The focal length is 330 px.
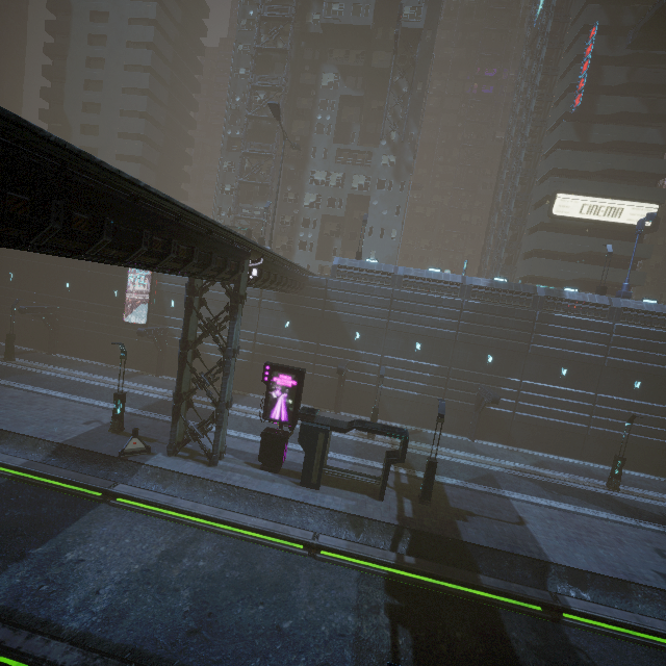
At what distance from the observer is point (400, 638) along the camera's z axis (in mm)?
11570

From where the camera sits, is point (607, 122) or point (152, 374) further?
point (607, 122)

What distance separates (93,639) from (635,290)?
7098 cm

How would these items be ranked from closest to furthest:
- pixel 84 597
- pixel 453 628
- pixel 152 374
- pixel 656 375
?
pixel 84 597, pixel 453 628, pixel 656 375, pixel 152 374

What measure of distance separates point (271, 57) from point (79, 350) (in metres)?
41.8

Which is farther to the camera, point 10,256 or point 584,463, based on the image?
point 10,256

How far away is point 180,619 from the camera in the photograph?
11.0 m

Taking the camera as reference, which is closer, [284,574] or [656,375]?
[284,574]

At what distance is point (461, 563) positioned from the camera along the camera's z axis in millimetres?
15133

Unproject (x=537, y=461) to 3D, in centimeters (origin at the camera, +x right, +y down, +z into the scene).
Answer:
(1641, 1031, 2672)

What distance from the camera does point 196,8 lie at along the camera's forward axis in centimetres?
5428

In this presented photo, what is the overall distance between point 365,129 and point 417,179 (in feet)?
83.0

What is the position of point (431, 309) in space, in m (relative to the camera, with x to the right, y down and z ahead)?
(8.60, -2.05, 29.11)

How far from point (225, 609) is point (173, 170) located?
59521mm

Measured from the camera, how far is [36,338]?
35.1 m

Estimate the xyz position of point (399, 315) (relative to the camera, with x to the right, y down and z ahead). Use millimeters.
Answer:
(5860, -1523, 29531)

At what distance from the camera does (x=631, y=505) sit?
71.7ft

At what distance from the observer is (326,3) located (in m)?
39.1

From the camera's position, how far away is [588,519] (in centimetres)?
1920

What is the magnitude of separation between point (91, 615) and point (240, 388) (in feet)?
72.2

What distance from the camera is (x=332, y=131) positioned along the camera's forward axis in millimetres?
42969

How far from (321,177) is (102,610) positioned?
44.5 meters

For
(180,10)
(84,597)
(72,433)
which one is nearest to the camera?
(84,597)
